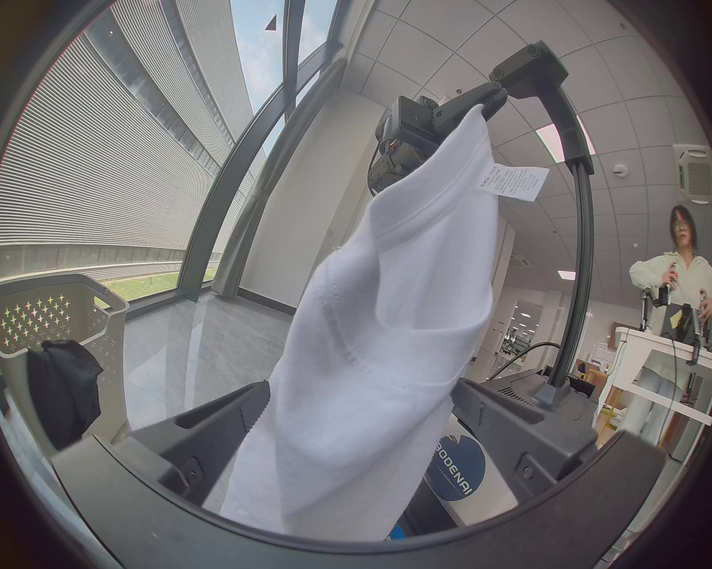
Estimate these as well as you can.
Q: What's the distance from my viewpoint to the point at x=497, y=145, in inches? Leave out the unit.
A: 69.6
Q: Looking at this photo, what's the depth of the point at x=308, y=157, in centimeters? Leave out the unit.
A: 173.2
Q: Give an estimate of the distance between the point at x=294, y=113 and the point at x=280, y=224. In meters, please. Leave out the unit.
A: 1.044
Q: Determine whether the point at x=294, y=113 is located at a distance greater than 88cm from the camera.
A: yes
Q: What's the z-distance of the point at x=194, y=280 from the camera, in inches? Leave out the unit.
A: 43.0
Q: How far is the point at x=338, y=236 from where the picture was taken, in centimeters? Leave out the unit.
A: 212.0
